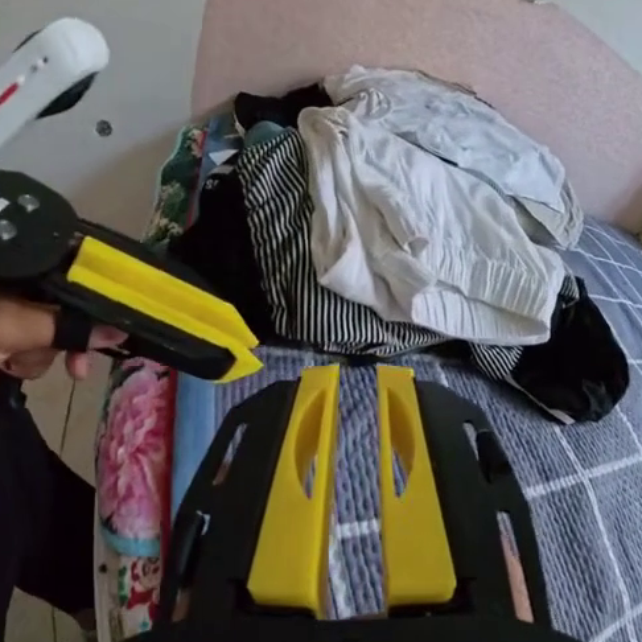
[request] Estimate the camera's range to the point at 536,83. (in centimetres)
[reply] It's about 93.0 centimeters away.
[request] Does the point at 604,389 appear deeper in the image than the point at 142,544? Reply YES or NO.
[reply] YES.
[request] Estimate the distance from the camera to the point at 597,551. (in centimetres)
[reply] Maybe 31.6 centimeters.
